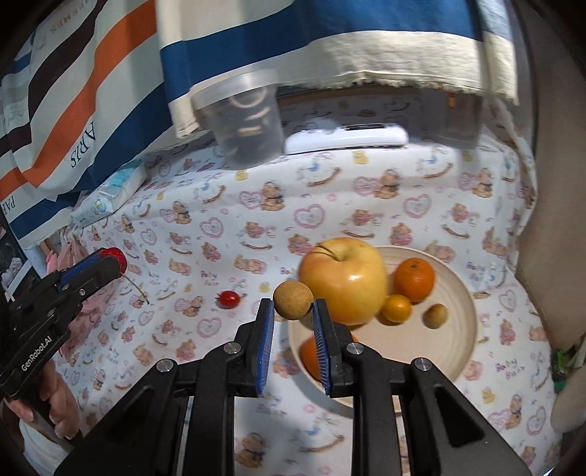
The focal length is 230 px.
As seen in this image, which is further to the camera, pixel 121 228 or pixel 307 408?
pixel 121 228

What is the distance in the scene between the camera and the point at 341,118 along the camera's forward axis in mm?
288

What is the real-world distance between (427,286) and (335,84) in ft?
0.73

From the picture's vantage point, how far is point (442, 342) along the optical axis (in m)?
0.17

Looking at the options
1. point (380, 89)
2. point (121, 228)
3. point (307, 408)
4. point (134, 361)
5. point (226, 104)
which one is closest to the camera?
point (307, 408)

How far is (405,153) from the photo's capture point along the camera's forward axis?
202mm

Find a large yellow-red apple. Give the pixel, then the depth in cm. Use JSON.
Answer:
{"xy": [344, 280], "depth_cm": 18.2}

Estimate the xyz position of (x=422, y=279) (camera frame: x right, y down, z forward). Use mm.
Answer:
(133, 33, 202)

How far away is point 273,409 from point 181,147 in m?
0.44

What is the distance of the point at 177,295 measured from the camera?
1.043 feet

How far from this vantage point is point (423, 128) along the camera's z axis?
236 mm

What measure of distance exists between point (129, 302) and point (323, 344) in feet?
1.33

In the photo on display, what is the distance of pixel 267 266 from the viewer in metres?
0.31

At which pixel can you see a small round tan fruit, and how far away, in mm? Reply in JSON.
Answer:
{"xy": [293, 300], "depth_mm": 115}

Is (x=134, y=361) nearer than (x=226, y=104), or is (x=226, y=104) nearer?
(x=226, y=104)

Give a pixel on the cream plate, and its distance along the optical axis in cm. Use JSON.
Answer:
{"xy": [458, 341], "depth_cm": 16.3}

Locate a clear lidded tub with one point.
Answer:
[245, 121]

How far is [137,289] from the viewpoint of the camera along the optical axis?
35.2 centimetres

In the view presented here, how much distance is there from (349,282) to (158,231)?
293mm

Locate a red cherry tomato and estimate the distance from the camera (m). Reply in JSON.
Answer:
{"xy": [229, 298], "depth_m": 0.271}

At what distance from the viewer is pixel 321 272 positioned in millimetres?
191

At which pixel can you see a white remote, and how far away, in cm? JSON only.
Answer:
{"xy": [346, 138], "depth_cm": 21.4}

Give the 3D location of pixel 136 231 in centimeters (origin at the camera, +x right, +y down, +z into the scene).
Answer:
(-26.7, -2.6, 31.4)
